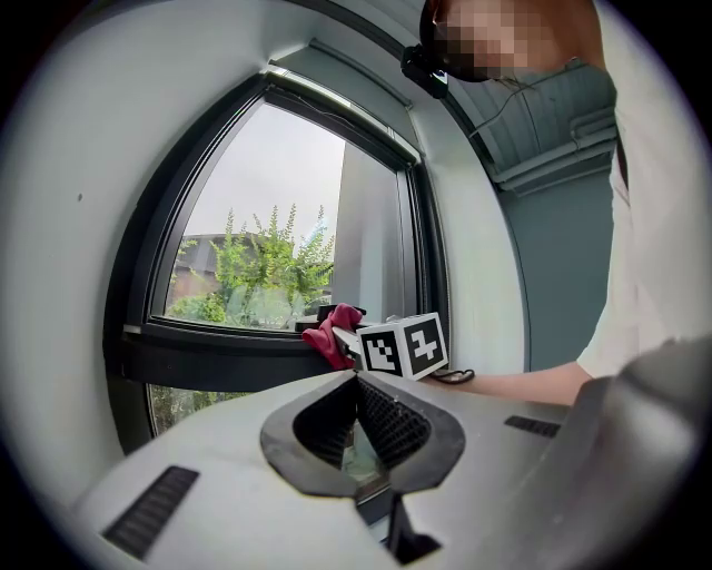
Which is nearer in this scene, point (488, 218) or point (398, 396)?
point (398, 396)

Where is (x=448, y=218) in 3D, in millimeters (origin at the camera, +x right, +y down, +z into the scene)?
(351, -247, 555)

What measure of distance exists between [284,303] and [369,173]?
59.9cm

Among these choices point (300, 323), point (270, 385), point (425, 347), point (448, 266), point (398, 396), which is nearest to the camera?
point (398, 396)

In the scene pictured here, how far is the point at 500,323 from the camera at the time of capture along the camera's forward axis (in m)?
0.38

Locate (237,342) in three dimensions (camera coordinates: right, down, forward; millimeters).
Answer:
(-176, 87, 216)

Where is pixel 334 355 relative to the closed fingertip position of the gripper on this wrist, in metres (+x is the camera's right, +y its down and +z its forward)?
(-0.044, 0.071, 0.171)

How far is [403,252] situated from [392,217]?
0.16 metres

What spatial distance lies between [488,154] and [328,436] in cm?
221.0

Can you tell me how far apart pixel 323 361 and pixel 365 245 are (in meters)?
0.38

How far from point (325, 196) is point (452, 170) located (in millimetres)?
524

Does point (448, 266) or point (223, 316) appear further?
point (448, 266)

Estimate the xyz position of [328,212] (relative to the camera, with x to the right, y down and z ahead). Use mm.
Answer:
(-77, -217, 473)

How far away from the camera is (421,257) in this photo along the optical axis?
1.824ft

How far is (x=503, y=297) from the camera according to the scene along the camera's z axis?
0.38 meters

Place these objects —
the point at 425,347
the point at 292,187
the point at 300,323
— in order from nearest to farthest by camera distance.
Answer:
the point at 425,347 → the point at 300,323 → the point at 292,187

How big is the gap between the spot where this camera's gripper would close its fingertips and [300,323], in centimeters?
24.6

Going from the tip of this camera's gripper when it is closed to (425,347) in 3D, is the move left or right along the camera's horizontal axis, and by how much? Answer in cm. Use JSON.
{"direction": "right", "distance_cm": 6.8}

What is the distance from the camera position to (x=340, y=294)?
1.518ft

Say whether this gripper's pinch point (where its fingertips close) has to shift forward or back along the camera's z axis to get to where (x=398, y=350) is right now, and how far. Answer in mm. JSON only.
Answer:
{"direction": "forward", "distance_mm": 50}

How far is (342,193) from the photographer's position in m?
0.51

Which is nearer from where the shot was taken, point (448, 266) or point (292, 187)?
point (292, 187)

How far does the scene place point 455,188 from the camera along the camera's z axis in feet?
1.75

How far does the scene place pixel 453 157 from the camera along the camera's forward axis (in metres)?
0.54

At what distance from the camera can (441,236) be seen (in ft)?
1.84

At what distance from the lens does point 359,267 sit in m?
0.52

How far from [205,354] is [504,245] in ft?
2.38
